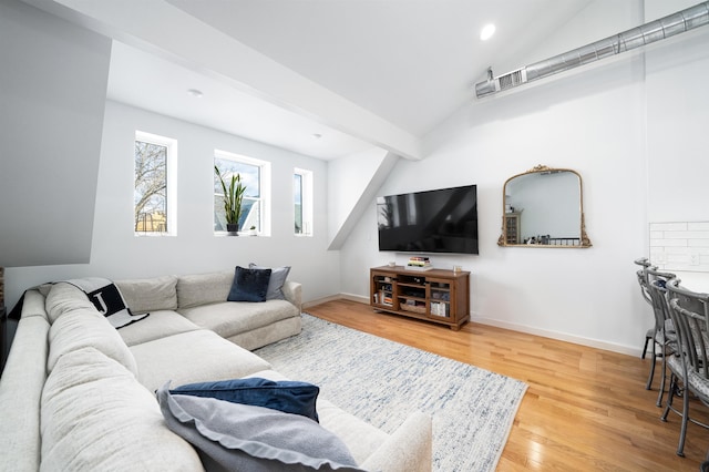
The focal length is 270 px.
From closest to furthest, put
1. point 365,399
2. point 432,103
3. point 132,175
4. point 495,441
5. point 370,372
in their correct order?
point 495,441 < point 365,399 < point 370,372 < point 132,175 < point 432,103

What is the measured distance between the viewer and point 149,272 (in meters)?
3.07

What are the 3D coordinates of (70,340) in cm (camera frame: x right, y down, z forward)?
(-114, 42, 110)

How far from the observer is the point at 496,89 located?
125 inches

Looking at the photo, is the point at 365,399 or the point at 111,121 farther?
the point at 111,121

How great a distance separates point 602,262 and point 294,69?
3.63 m

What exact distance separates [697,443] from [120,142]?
5.15m

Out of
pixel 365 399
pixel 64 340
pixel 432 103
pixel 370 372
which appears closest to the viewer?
pixel 64 340

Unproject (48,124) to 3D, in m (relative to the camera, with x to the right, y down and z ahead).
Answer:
(-2.04, -0.74, 1.82)

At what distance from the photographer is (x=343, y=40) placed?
7.76 ft

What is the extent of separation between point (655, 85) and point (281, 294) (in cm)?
440

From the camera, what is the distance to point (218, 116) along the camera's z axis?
3236mm

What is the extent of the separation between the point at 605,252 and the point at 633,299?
1.67 ft

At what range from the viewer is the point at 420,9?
2.34m

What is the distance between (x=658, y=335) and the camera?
7.88 feet

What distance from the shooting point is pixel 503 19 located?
2.69 m

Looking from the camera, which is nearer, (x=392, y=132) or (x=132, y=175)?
(x=132, y=175)

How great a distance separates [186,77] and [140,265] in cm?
203

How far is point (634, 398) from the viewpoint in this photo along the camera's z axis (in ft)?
6.70

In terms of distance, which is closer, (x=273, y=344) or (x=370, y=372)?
(x=370, y=372)

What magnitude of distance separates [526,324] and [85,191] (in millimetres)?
4657

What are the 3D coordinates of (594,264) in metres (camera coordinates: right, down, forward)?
(2.56, 0.30, 2.91)

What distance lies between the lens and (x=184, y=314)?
2826 millimetres
